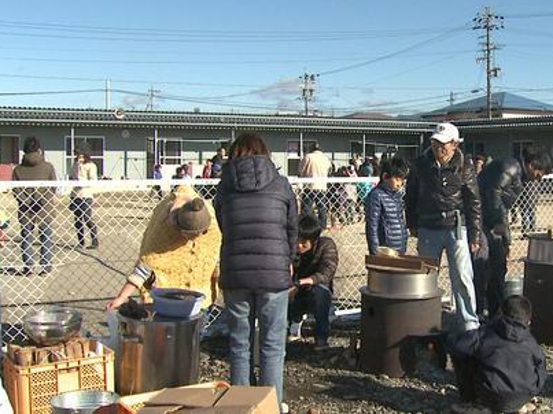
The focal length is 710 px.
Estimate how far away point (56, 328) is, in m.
3.980
